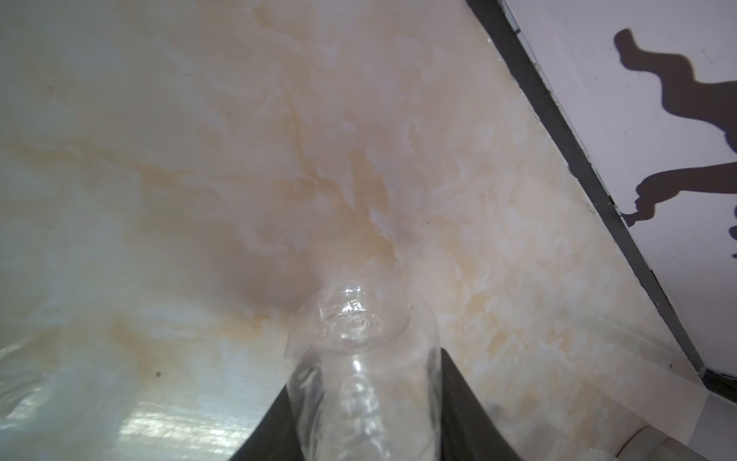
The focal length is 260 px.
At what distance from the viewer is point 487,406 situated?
178mm

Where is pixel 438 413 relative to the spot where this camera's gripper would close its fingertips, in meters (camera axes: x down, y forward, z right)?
(0.008, -0.011, 0.022)

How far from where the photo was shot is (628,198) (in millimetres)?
230

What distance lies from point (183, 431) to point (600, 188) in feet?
1.049

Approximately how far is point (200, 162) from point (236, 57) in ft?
0.115

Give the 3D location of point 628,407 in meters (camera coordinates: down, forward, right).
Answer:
(0.205, 0.298, 0.298)

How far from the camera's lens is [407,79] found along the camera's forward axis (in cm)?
11.4

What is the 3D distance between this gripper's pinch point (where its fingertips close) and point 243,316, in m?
0.052

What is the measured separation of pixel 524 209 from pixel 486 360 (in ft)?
0.314

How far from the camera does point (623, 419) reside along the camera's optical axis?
29.6 centimetres

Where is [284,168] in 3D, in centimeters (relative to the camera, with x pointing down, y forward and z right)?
(-1.8, 9.8, -3.4)

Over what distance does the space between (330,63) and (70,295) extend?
0.111 metres

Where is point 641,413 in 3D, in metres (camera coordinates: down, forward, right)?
(0.226, 0.319, 0.334)

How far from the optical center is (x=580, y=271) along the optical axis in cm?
20.4

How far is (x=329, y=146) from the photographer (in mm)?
104

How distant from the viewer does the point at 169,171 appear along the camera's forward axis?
8.3 centimetres

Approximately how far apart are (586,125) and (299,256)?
22.1 cm

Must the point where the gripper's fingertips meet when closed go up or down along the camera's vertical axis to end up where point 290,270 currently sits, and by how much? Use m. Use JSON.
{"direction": "up", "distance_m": 0.031}

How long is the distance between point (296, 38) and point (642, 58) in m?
0.188

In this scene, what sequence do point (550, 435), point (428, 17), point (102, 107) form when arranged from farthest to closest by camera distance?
point (550, 435)
point (428, 17)
point (102, 107)

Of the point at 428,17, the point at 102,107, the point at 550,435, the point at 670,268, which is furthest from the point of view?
the point at 670,268

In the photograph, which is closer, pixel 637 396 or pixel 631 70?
pixel 631 70

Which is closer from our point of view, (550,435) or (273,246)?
(273,246)

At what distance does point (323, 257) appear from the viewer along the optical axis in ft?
0.362

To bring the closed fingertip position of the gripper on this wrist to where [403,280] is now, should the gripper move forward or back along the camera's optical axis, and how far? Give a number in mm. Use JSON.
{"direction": "forward", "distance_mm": 37}

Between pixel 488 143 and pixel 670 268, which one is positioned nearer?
pixel 488 143

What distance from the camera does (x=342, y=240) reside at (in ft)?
0.371
